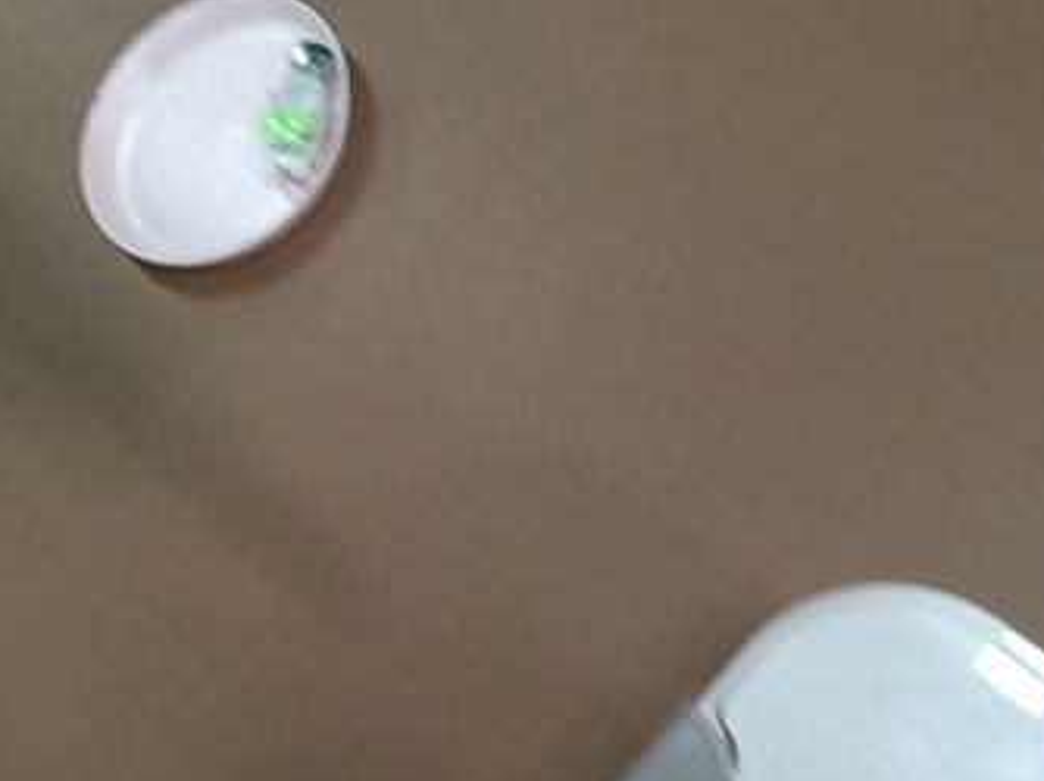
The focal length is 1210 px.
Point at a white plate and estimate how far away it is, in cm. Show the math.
Location: (182, 185)
Endpoints: (108, 236), (323, 22)
Size in pixels = sqrt((323 - 108)**2 + (236 - 22)**2) = 303 px
Actual size ~ 18.5 cm
Depth = focal length * actual size / size in pixels = 1210 * 18.5 / 303 = 73.9 cm
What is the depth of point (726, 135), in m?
0.641
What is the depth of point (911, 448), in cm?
57.3
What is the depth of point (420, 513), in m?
0.646
